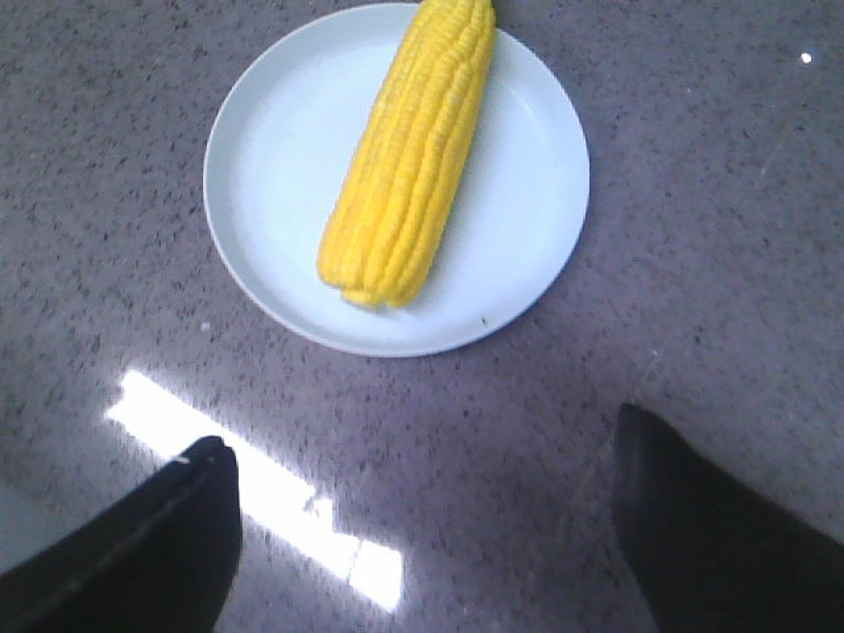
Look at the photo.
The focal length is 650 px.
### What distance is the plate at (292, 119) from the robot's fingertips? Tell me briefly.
Looks like 26.2cm.

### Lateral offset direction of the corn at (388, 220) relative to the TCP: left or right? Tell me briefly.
The answer is left.

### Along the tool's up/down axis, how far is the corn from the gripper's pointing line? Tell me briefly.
About 0.5cm up.

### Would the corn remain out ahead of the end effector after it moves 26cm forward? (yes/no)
No

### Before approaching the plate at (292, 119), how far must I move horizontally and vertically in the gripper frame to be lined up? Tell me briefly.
Move 7.0cm left and 4.1cm up.

